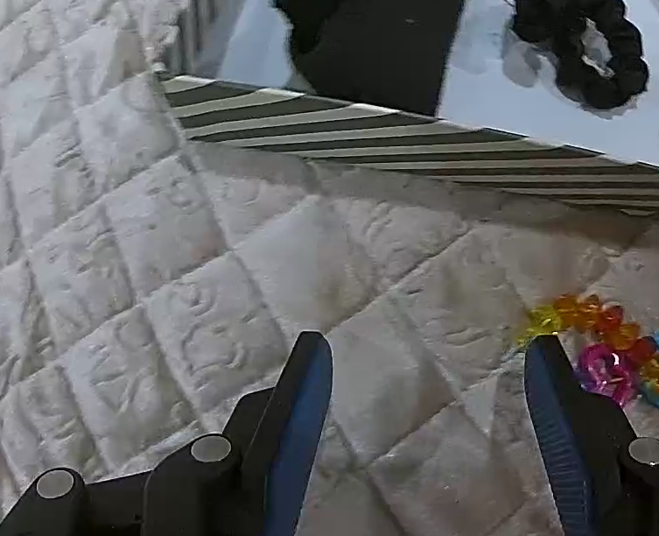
Input: the point at (138, 266) or the point at (301, 363) nearer to camera
Output: The point at (301, 363).
Input: Tell me the distance from the camera to the point at (431, 63). In cm, please.
Output: 13.5 centimetres.
Input: Tell me the distance from the camera to the point at (60, 97). In cm, please.
Output: 16.5 centimetres.
Input: So how far away from us is the point at (216, 216) in this picture? In cm, please.
Output: 15.2 centimetres.
Input: how far away is the point at (216, 216) from the point at (60, 97)
In cm, please.
Output: 7.6 centimetres.
